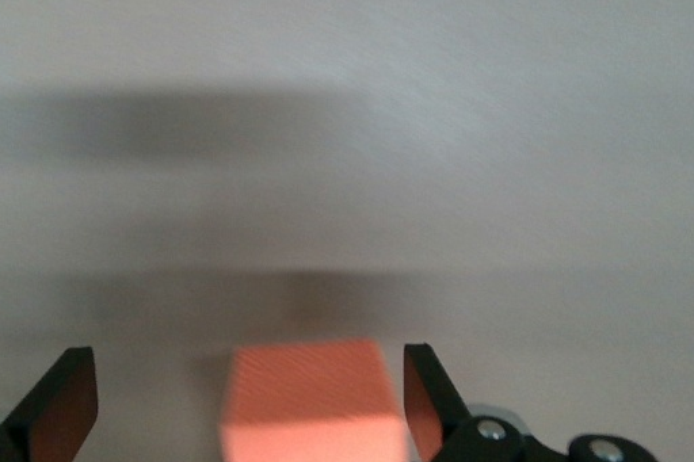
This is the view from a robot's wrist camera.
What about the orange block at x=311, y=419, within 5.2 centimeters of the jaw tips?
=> Yes.
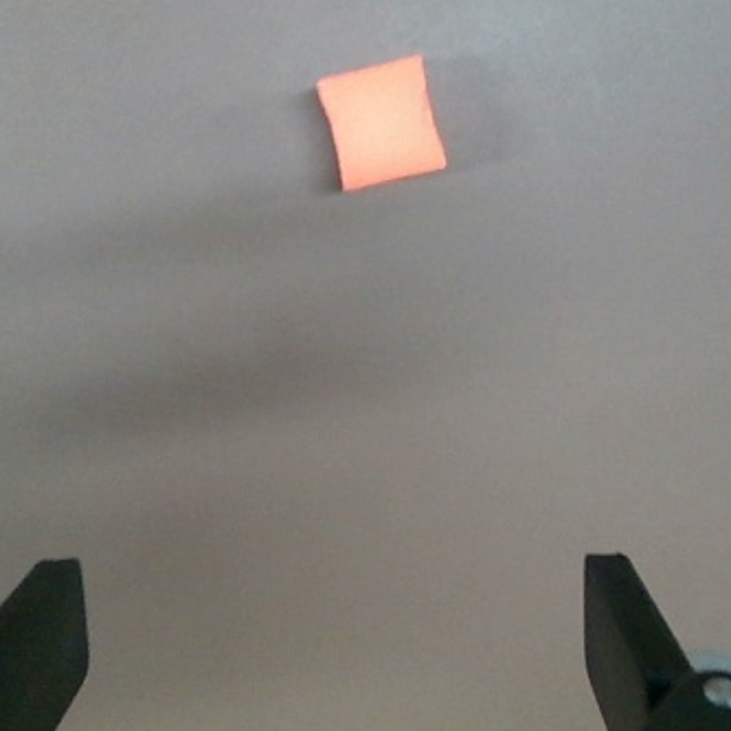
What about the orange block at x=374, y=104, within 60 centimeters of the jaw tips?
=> Yes.
